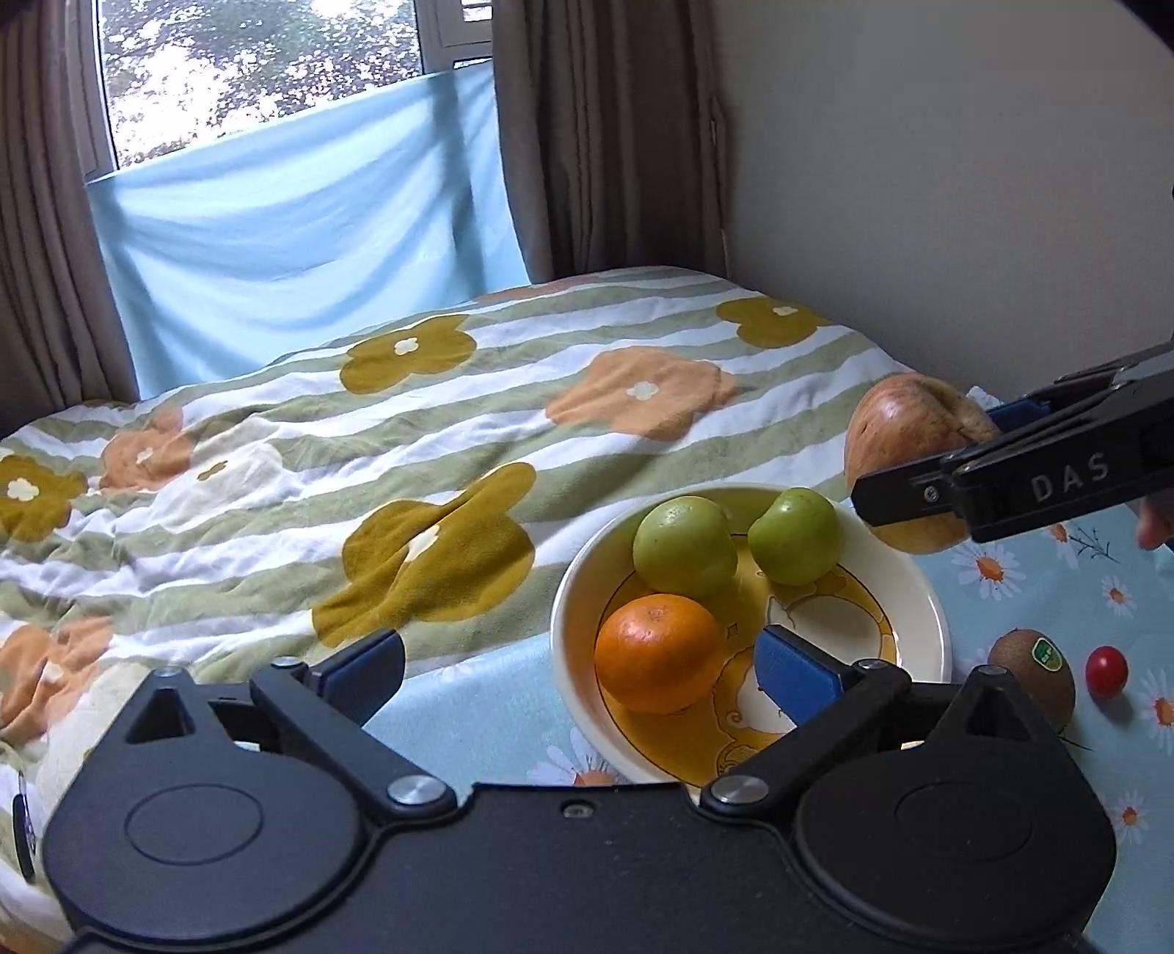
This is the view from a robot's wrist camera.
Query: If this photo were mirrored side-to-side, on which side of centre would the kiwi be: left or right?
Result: Left.
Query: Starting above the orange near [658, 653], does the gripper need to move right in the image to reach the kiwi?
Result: Yes.
